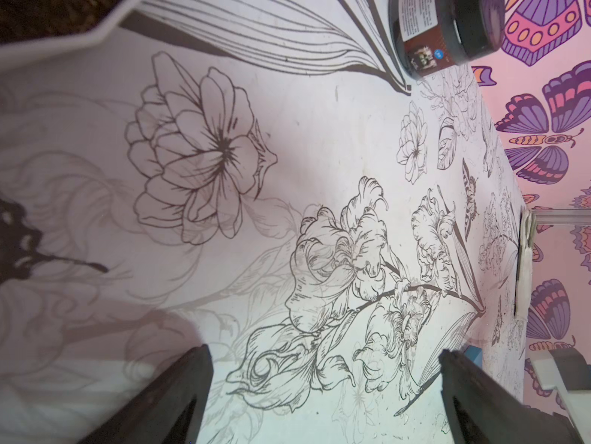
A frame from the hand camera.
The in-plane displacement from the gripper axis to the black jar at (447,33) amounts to 7.7 centimetres right and 11.7 centimetres up.
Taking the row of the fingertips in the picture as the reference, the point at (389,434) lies below it.
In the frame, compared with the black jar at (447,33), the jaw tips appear lower.
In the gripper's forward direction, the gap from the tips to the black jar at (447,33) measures 13.9 centimetres.
